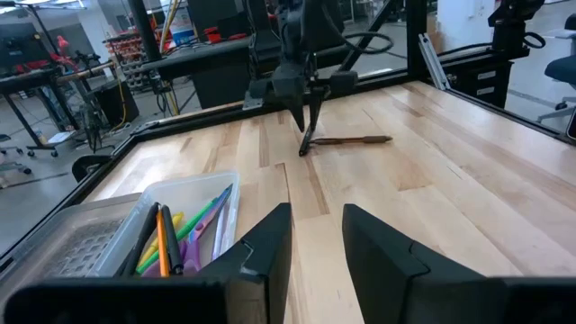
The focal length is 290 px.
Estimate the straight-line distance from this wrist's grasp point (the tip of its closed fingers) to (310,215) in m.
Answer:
0.25

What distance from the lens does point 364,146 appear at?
486 millimetres

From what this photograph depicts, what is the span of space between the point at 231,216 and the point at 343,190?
14.9cm

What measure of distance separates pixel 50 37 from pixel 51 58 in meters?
0.37

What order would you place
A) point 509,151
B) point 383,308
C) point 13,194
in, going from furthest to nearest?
point 13,194 > point 509,151 > point 383,308

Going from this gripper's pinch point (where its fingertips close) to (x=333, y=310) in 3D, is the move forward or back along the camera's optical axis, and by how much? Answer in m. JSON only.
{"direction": "forward", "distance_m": 0.132}

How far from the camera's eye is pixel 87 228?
1.390 feet

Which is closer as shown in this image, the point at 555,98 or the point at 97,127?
the point at 555,98

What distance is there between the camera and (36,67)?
3.46m

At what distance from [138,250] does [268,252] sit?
0.32 metres

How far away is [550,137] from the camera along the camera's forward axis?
402mm

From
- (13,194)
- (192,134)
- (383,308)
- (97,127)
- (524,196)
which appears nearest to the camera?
(383,308)

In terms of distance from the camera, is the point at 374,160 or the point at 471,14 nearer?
the point at 374,160

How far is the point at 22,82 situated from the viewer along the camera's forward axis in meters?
3.26

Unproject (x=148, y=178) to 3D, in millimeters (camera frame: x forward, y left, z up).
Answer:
(538, 263, -25)

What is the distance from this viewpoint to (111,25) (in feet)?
14.02

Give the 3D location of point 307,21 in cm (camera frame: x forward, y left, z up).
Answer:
(41.8, -2.4, 20.7)

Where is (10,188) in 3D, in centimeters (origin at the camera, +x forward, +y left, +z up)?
(285.0, 277.0, -23.4)

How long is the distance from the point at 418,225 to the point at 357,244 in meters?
0.25

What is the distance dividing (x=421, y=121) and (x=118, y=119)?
3966 millimetres

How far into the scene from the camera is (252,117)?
72.1cm

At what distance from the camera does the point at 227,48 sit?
1025 mm

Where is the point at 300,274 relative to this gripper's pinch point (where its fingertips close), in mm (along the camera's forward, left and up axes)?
(168, 1, -86)

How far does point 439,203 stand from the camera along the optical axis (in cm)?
33.3

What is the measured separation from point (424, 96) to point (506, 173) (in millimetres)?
311

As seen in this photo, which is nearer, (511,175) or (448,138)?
(511,175)

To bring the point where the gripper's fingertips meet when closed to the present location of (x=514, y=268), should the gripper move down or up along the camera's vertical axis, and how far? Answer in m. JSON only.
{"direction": "down", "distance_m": 0.068}
